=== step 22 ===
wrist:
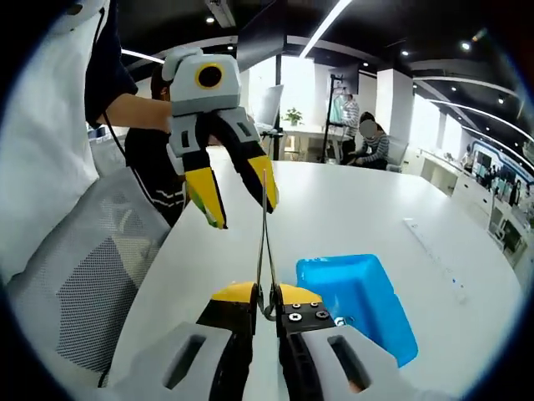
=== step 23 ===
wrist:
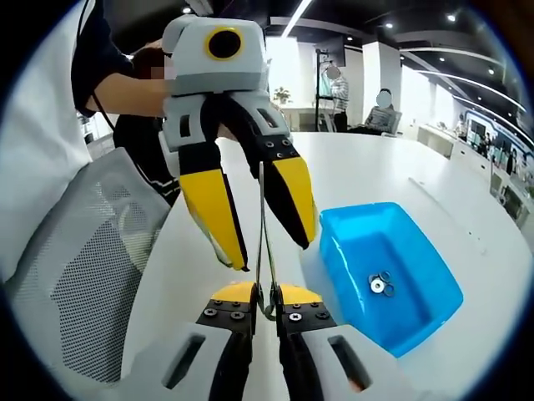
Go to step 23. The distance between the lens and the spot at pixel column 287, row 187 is 88 mm.
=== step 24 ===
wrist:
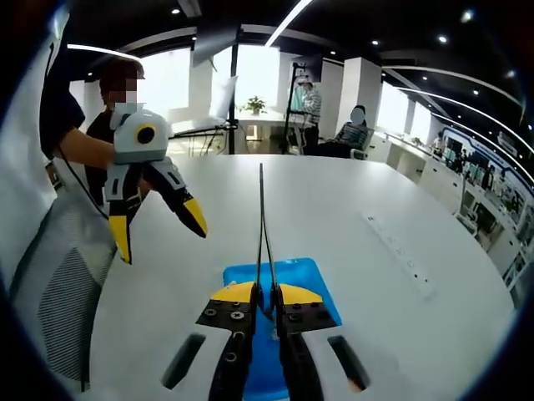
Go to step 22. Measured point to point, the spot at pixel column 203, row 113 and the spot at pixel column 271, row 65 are 4065 mm apart.
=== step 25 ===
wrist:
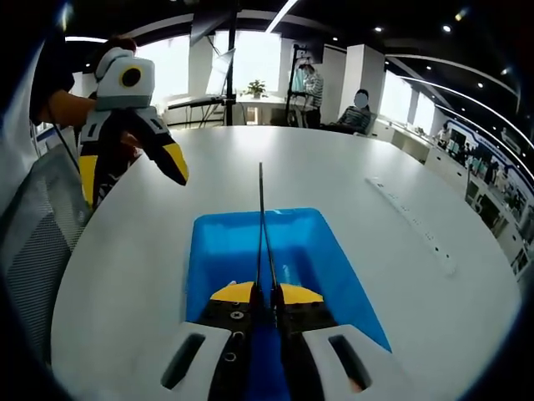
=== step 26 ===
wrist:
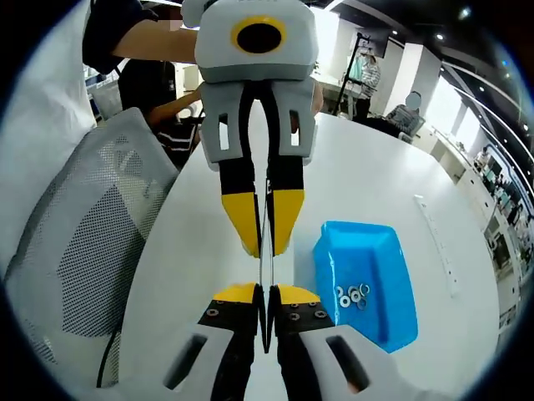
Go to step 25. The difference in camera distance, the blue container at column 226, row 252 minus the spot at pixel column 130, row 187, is -98 mm.
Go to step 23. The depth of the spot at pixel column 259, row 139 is 101 mm.
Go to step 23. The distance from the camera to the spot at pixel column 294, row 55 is 2881 mm.
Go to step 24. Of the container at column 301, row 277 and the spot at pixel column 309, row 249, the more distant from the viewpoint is the spot at pixel column 309, row 249.
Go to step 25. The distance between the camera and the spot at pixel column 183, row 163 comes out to 159 mm.
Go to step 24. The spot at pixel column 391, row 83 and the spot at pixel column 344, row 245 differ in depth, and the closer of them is the spot at pixel column 344, row 245.
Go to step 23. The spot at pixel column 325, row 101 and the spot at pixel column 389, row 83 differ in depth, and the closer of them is the spot at pixel column 325, row 101.
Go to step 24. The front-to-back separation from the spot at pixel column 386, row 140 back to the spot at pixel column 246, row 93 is 923 mm.
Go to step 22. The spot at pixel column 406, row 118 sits 2799 mm from the camera.
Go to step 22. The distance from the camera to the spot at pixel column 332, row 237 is 329 mm.
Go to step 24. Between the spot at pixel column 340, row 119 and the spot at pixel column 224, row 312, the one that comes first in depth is the spot at pixel column 224, row 312.
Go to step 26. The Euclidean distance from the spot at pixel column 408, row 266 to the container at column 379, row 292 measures 96 mm.
